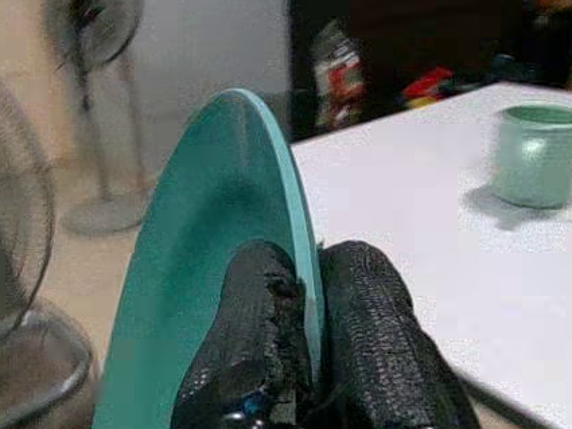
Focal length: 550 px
**Question:** What's the camera depth reading for the surface at x=286, y=318?
(A) 4 centimetres
(B) 7 centimetres
(C) 2 centimetres
**Answer:** B

**Question:** how much farther is the surface at x=8, y=375 compared to the surface at x=248, y=108
(A) 58 centimetres
(B) 34 centimetres
(C) 99 centimetres
(D) 168 centimetres
**Answer:** A

**Question:** Find out if the surface at x=276, y=351 is farther than 10 centimetres from the camera
(A) No
(B) Yes
**Answer:** A

**Question:** In this photo, does the surface at x=384, y=339 lie less than 10 centimetres from the point the shot was taken from?
(A) Yes
(B) No
**Answer:** A

